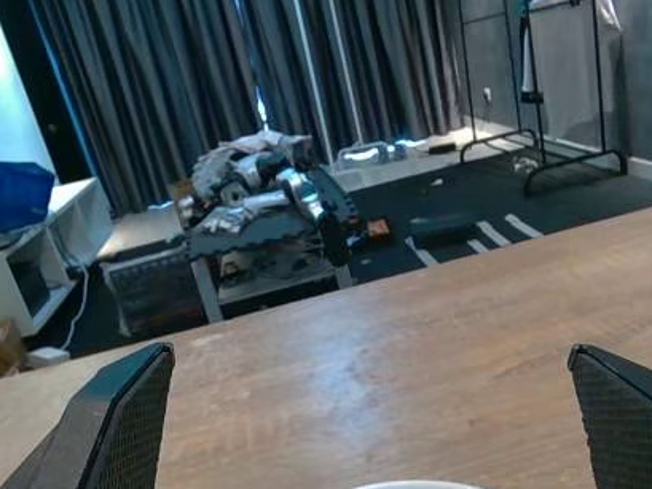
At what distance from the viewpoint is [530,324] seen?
0.528 metres

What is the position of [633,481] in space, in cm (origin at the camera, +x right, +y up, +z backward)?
(4.3, -3.3, -8.9)

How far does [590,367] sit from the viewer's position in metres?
0.101

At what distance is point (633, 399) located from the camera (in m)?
0.088

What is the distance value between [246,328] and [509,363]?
0.270 m

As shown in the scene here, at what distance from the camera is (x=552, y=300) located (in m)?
0.562

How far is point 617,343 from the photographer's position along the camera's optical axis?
0.473m

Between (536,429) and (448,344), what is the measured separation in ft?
0.444

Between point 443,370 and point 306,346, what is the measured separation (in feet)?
0.452

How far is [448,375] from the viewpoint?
0.480 metres

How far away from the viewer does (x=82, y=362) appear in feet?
2.154

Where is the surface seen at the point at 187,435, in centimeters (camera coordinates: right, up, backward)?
(-10.5, -14.5, -47.6)

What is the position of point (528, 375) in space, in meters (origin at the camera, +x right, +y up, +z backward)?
(0.145, -0.093, -0.459)

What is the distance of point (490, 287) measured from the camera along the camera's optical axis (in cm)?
61.5

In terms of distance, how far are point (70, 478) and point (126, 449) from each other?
0.012 m

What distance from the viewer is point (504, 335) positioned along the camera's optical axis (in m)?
0.520

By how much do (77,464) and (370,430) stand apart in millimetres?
381

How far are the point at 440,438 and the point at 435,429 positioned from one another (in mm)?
12
